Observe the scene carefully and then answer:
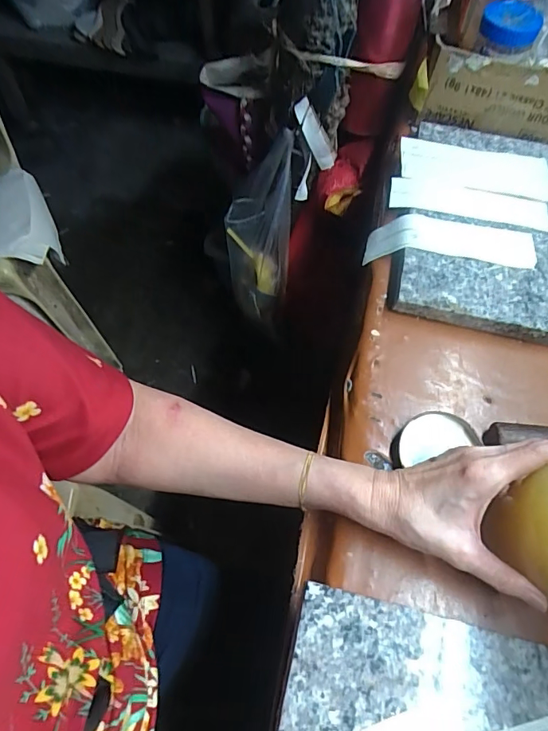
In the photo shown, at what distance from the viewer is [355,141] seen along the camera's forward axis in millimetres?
694

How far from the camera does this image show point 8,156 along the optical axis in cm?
84.5

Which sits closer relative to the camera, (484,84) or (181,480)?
(181,480)

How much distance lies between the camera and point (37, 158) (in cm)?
141.9

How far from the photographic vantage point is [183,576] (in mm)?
459

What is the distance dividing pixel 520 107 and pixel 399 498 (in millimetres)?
501

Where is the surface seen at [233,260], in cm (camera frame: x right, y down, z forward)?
(-7.3, -19.0, 82.6)

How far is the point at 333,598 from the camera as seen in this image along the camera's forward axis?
312 millimetres

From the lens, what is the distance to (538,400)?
0.41 metres

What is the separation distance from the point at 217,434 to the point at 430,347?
0.748 ft

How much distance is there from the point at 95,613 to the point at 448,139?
2.030 feet

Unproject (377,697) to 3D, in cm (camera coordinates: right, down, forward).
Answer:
(6.5, 20.8, 28.5)

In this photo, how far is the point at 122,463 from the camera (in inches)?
13.60

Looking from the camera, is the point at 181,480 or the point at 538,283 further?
the point at 538,283

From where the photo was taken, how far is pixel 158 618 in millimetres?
436

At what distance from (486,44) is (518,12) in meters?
0.05

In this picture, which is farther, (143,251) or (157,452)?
(143,251)

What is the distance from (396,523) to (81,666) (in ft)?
0.75

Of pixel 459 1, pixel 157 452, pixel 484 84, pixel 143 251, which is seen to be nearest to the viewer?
pixel 157 452

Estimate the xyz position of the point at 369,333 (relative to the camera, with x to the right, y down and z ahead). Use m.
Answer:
(0.094, -0.032, 0.444)

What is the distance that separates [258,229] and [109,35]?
1.02 meters

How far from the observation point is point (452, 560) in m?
0.30

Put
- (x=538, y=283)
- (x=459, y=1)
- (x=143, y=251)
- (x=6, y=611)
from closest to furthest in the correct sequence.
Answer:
(x=6, y=611)
(x=538, y=283)
(x=459, y=1)
(x=143, y=251)
